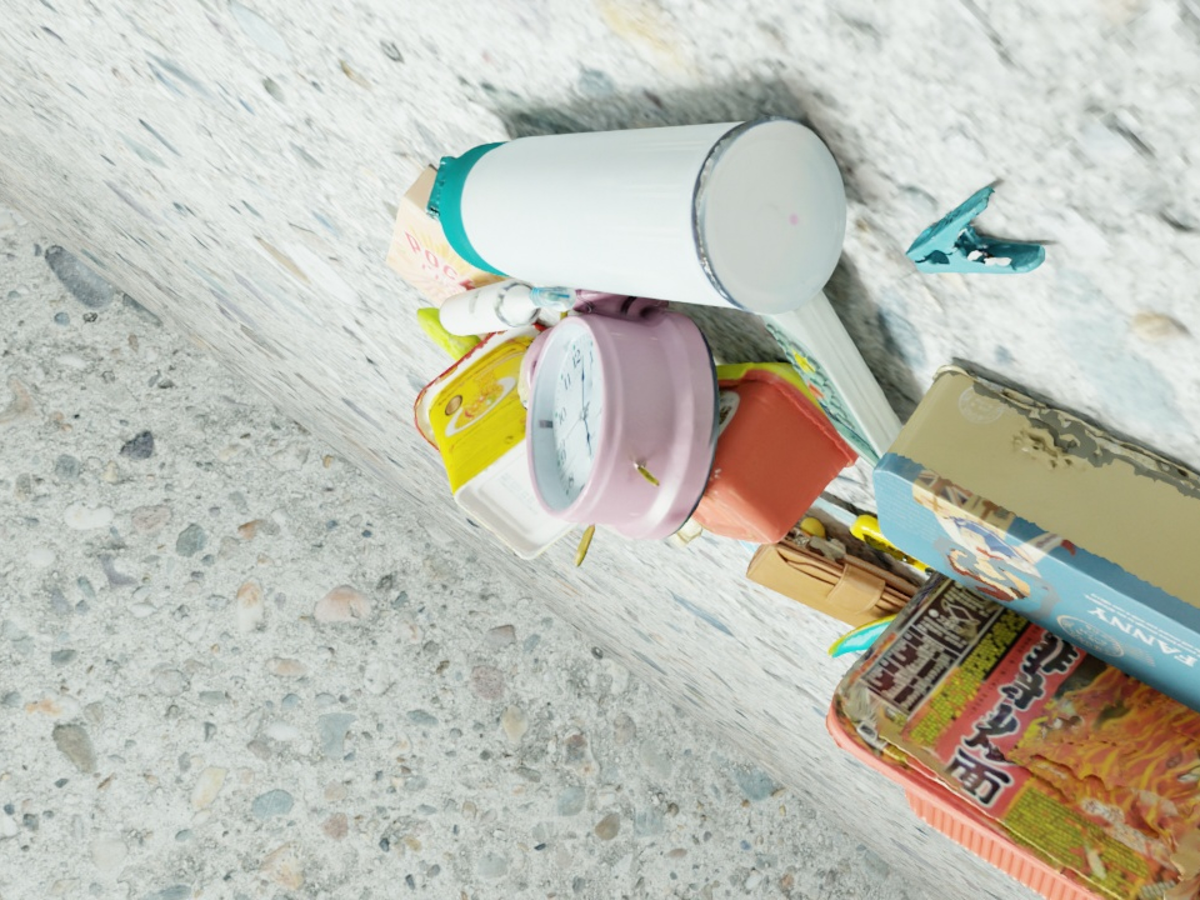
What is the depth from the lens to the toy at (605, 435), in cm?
69.1
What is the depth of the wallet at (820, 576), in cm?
78.2
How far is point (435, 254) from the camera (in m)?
0.71
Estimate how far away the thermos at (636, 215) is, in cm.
47.5
